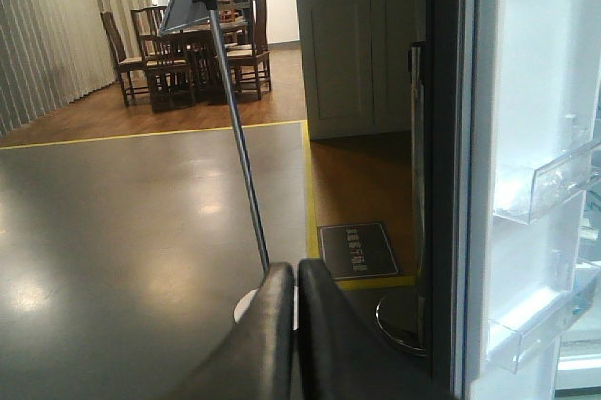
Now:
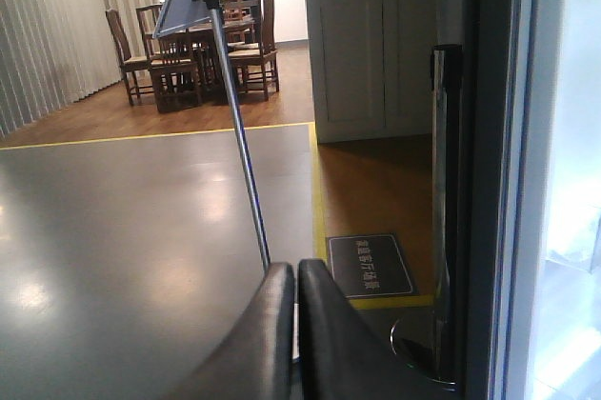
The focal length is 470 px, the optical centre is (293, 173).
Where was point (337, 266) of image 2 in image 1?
[328, 252]
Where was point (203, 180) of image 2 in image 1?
[198, 175]
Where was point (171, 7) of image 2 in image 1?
[174, 8]
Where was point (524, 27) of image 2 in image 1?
[468, 20]
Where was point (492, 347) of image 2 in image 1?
[453, 292]
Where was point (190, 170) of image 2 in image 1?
[185, 167]
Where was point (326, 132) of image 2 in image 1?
[317, 130]
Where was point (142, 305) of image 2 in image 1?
[143, 290]
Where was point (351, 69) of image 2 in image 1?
[341, 68]
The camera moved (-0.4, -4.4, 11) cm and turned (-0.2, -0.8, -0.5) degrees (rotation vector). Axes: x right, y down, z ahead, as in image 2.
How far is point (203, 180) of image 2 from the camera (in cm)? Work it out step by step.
Match in image 1: (198, 175)
Lens distortion: small
With the camera's turn undone = (198, 175) rotated by (0.2, 0.8, 0.5) degrees = (205, 173)
Shift in y = 173 - 180 = -7 px, too small to triangulate
Depth ≈ 290.2 cm
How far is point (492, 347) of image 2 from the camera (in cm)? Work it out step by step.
Match in image 1: (453, 292)
Lens distortion: small
With the camera's turn undone = (453, 292) rotated by (0.2, 0.8, 0.5) degrees = (459, 292)
Shift in y = 292 - 347 = -55 px
Pixels from centre = 292 - 173 = 119 px
Depth = (focal length × move down - pixels from centre × move ahead) / shift = (470 × (-4.4) - 119 × 11) / (-55) = (-2068 - 1309) / (-55) = -3377 / (-55) = 61.4 cm
